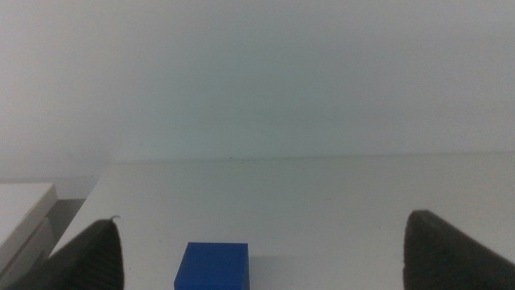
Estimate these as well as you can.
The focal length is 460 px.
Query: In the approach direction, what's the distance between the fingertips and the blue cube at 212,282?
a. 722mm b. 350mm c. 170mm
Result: c
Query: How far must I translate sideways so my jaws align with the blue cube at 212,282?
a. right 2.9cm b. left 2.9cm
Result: b
